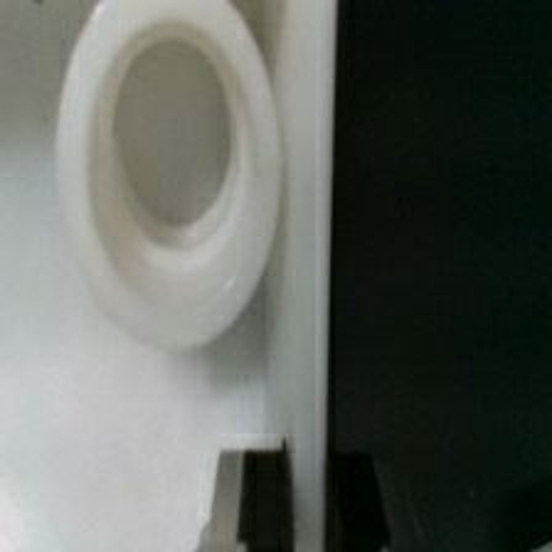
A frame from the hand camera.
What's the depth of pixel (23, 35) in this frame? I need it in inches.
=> About 3.0 in from the camera.
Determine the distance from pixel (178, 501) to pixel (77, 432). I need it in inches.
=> approx 1.2 in
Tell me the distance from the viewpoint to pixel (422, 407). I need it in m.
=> Its depth is about 0.123 m.
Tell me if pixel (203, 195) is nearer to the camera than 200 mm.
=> Yes.
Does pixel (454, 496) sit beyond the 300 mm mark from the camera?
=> No.
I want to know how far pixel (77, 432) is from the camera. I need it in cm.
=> The camera is 10.5 cm from pixel (77, 432).
